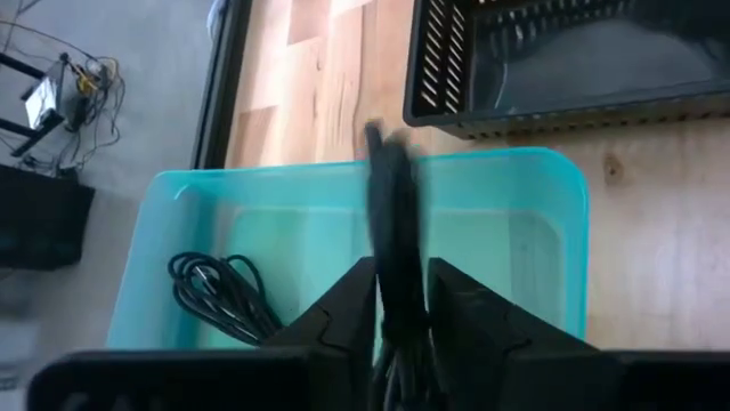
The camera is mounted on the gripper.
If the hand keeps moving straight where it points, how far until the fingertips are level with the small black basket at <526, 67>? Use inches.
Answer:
The approach depth from the fingertips to the small black basket at <526, 67> is about 4.6 inches.
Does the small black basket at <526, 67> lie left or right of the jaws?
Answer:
Horizontally, the small black basket at <526, 67> is offset from the gripper to the right.
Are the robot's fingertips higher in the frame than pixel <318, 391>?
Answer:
Yes.
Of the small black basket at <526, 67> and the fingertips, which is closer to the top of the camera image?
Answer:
The small black basket at <526, 67> is closer to the top edge than the fingertips.
